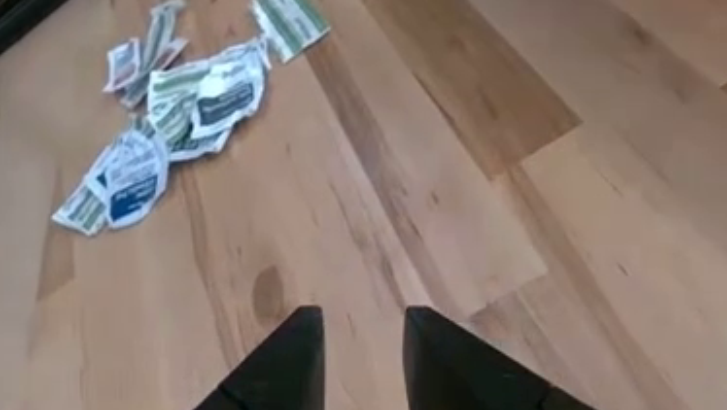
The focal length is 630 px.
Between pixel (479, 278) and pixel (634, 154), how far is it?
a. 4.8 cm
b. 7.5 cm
b. 7.5 cm

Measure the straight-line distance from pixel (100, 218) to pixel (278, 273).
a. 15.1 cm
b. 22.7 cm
a. 15.1 cm

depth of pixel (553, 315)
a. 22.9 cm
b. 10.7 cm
a. 22.9 cm

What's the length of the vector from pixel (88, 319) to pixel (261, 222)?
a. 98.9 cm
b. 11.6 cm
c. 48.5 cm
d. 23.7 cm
b. 11.6 cm

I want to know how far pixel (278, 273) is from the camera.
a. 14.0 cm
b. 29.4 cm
b. 29.4 cm

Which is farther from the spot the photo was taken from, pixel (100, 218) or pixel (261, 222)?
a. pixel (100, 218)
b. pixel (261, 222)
a. pixel (100, 218)

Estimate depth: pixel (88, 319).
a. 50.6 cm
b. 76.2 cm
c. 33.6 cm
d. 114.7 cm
c. 33.6 cm

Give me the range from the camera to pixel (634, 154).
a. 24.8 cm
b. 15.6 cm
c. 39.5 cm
a. 24.8 cm

